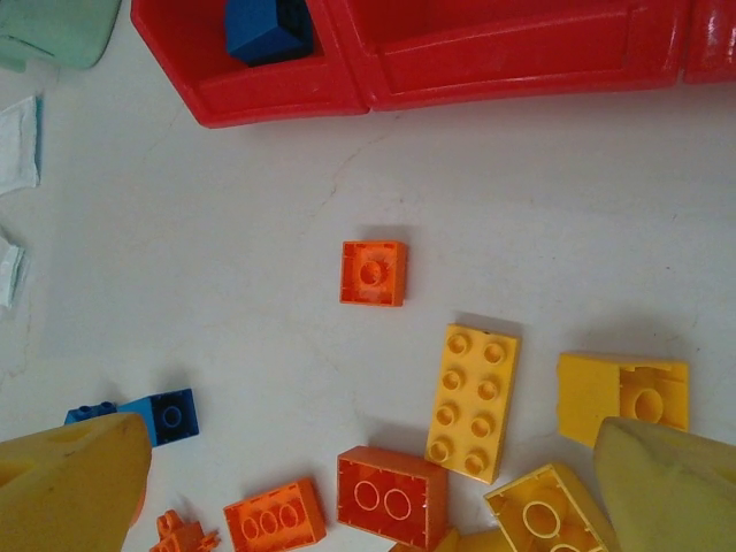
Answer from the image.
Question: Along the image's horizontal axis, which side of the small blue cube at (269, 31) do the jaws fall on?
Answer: right

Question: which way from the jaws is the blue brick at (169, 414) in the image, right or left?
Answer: left

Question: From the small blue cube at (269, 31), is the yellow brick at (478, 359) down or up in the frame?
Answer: down

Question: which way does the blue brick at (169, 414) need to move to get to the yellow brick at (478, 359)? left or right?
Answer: right

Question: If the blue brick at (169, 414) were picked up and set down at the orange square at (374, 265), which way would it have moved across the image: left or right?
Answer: right

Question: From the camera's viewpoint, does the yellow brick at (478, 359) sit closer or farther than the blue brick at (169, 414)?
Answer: closer

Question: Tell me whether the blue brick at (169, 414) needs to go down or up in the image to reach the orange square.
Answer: up

